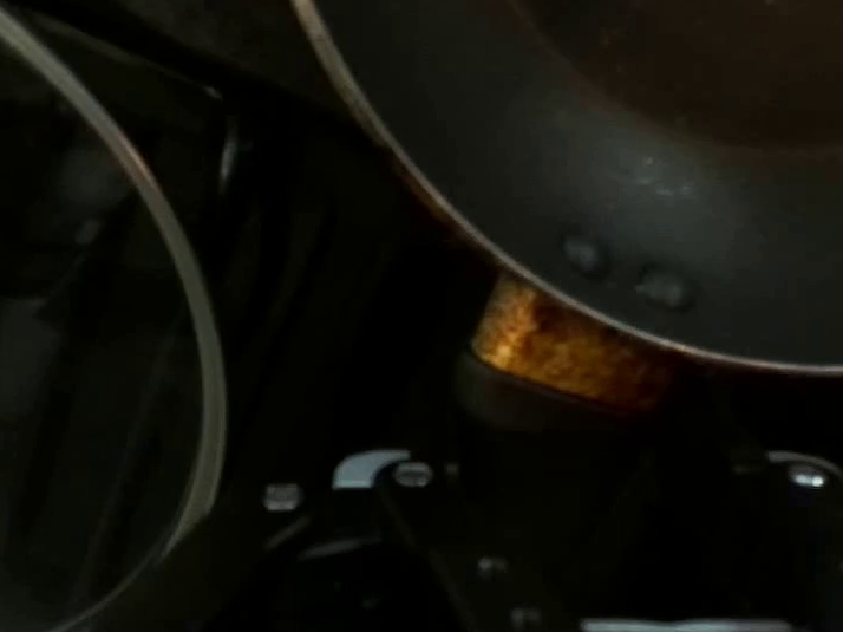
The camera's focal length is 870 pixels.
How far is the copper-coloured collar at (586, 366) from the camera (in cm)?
14.6
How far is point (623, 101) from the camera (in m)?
0.15
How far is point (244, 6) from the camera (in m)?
0.18
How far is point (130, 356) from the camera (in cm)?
19.3
